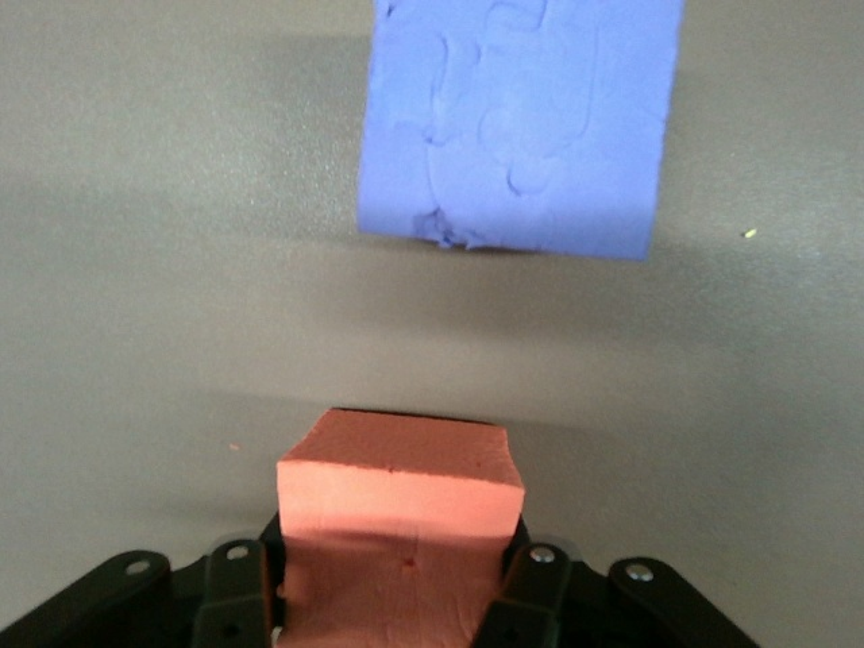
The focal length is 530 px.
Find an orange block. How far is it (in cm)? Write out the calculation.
Position in the image: (400, 506)
Edges: (282, 529), (513, 529)
Span in the image = 513 − 282 = 231 px
True span ≈ 5.4 cm
Distance = focal length × true span ÷ span in the image = 530 × 5.4 ÷ 231 = 12.4 cm
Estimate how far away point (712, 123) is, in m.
0.158
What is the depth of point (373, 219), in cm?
10.9
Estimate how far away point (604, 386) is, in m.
0.174
